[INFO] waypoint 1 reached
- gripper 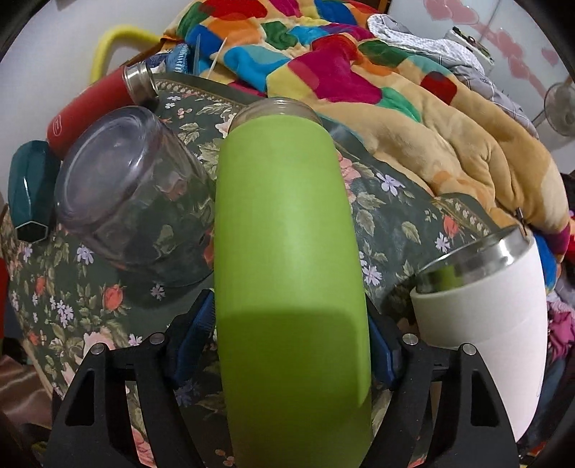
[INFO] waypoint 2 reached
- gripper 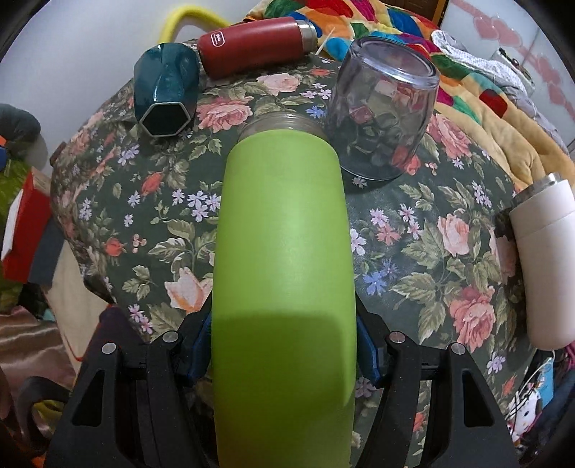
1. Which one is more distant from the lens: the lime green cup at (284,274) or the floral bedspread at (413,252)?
The floral bedspread.
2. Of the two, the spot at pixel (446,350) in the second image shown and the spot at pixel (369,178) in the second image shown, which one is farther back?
The spot at pixel (369,178) in the second image shown.
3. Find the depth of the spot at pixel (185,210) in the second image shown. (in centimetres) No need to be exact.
15 cm.
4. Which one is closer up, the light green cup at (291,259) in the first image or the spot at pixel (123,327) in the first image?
The light green cup at (291,259) in the first image.
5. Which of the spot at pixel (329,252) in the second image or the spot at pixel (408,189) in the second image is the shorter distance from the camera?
The spot at pixel (329,252) in the second image.
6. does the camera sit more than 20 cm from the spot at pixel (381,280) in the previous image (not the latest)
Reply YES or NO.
NO.
